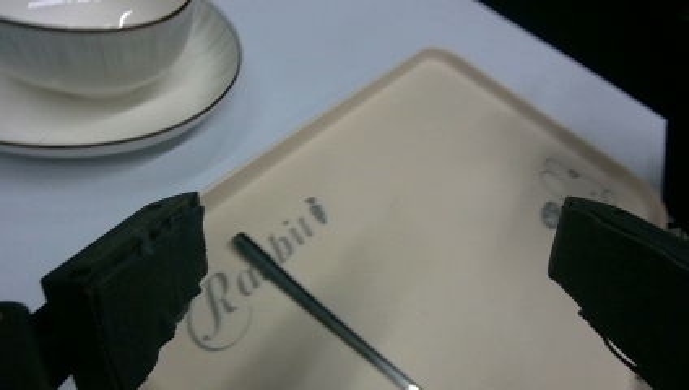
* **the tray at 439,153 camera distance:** 0.284 m
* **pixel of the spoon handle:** 320,312
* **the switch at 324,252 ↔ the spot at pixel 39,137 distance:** Not in the image
